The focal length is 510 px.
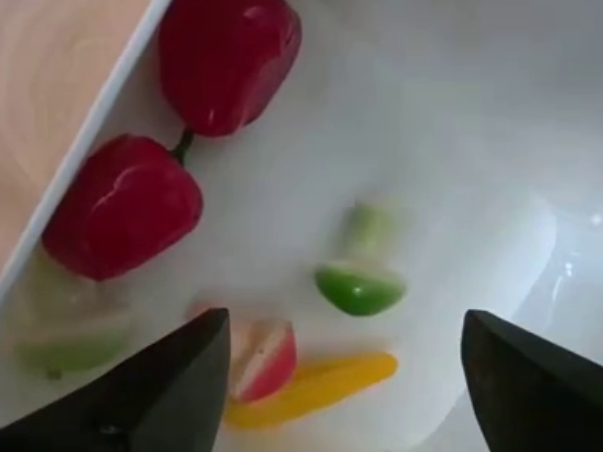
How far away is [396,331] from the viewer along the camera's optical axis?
0.196 m

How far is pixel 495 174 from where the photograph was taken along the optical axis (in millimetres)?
191

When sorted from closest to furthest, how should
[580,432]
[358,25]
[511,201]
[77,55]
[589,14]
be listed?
[580,432]
[589,14]
[77,55]
[358,25]
[511,201]

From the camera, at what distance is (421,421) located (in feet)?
0.717

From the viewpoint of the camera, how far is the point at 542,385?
0.074m

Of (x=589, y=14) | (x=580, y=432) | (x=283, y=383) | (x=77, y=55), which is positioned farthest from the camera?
(x=283, y=383)

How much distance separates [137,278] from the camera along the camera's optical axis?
14.7 centimetres

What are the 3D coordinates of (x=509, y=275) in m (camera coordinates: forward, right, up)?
(0.212, 0.086, -0.021)

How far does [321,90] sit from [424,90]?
3.7cm

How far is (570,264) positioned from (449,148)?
0.267 ft

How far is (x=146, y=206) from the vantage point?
11.5 centimetres

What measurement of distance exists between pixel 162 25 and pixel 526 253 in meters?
0.166

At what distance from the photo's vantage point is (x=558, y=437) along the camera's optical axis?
0.218 ft

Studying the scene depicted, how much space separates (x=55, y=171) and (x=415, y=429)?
0.177m

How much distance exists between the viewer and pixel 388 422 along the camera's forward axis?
211 millimetres

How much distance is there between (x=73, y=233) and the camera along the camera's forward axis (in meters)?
0.109

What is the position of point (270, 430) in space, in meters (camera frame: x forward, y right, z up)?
(0.186, -0.012, -0.076)

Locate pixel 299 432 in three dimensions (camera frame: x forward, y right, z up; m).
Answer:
(0.193, -0.001, -0.080)

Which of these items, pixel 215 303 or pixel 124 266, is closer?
pixel 124 266

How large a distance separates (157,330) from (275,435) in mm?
67

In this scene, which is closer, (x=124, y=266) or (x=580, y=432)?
(x=580, y=432)

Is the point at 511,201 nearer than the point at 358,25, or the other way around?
the point at 358,25

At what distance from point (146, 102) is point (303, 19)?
0.163 ft
